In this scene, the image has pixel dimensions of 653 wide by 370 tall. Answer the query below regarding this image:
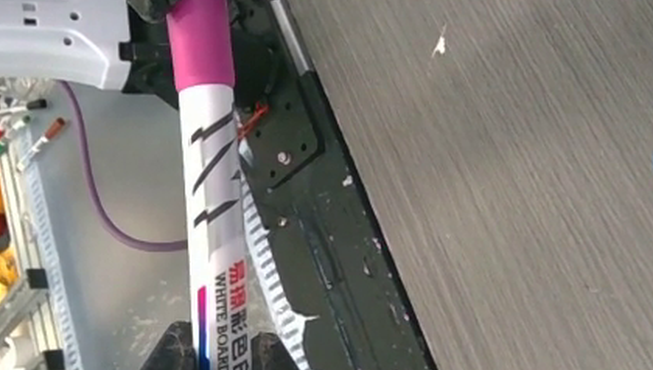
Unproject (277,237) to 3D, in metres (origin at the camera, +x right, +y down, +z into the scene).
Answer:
(-0.042, 0.044, 0.567)

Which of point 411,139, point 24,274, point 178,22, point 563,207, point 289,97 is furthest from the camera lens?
point 24,274

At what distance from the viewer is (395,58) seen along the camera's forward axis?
0.508 meters

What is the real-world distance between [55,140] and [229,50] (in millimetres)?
818

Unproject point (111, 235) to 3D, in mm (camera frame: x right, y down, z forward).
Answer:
(-249, 58, 754)

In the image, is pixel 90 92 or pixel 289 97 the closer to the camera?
pixel 289 97

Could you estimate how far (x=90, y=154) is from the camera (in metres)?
0.800

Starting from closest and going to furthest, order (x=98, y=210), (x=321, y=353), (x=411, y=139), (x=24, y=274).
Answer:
(x=411, y=139) → (x=321, y=353) → (x=98, y=210) → (x=24, y=274)

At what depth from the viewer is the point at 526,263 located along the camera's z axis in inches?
16.79

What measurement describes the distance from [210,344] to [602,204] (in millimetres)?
337

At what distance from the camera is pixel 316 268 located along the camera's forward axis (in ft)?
1.761

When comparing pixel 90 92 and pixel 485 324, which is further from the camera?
pixel 90 92

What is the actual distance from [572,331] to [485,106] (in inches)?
5.94

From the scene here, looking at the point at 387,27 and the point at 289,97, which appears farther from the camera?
the point at 289,97

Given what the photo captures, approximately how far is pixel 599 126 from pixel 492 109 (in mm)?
68

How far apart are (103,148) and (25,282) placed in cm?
22.9

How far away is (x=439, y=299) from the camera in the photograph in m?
0.465

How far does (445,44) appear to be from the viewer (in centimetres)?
48.0

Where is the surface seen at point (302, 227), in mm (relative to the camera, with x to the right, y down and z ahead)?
(-21, 35, 550)

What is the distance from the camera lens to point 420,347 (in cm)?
47.0

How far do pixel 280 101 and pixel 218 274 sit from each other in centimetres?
46.5

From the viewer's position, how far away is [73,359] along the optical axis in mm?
796

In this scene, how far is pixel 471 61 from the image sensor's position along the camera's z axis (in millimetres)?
466
